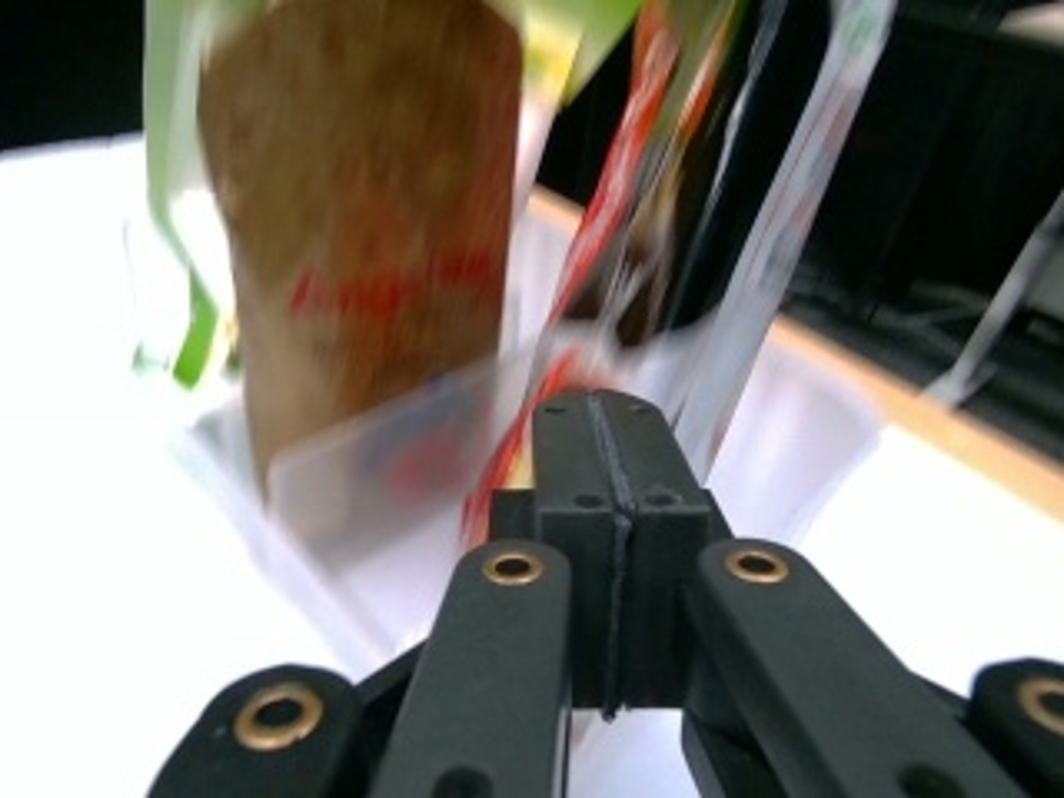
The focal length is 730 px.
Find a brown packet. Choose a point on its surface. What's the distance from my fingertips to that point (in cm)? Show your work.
Where the fingertips would meet: at (587, 441), depth ≈ 11.2 cm
Brown packet: at (357, 91), depth ≈ 17.2 cm
Ahead = object depth − fingertip depth = 17.2 − 11.2 = 6.0 cm
Right of the fingertips ≈ -5.0 cm
Down from the fingertips ≈ -8.0 cm
Total distance = √(ahead² + right² + down²) = √(6.0² + (-5.0)² + (-8.0)²) = 11.2 cm
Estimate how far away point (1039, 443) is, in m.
1.464
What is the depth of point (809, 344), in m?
0.447
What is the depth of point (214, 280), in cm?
24.3
